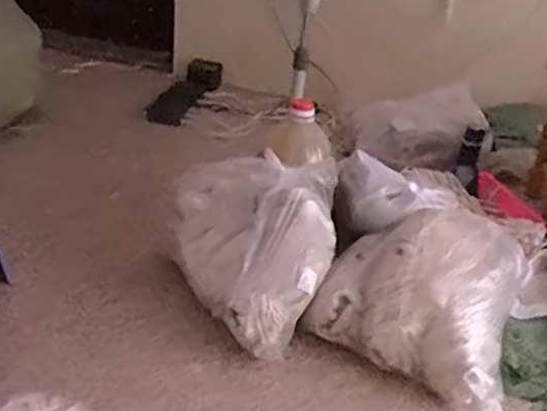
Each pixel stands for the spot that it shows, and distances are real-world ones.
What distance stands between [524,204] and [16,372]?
140.9cm

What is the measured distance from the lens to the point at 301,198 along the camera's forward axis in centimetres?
136.6

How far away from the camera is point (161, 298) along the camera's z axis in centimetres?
146.3

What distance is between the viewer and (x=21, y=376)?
1310mm

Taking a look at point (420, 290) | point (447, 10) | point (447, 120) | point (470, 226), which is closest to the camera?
point (420, 290)

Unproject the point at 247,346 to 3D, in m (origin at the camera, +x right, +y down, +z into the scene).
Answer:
(-0.054, 0.289, 1.339)

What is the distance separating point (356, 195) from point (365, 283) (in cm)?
23.7

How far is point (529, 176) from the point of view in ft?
6.692

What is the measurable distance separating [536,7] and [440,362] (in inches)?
56.69

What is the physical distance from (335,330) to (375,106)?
3.071 feet

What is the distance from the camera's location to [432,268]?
1.333 metres

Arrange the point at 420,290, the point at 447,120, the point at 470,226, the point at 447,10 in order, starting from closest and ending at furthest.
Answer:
the point at 420,290 < the point at 470,226 < the point at 447,120 < the point at 447,10

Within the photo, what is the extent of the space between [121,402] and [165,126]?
1187mm

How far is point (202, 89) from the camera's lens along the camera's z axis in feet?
7.464

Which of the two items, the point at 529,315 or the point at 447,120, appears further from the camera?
the point at 447,120

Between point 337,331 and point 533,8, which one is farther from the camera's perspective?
point 533,8

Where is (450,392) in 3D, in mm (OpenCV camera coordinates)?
(355, 374, 1300)

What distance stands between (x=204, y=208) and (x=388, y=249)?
416mm

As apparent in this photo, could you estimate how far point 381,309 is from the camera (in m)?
1.333

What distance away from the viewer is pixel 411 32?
7.457 ft

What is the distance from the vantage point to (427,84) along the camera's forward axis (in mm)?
2373

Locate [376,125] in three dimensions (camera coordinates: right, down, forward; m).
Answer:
(0.329, -0.256, 2.092)
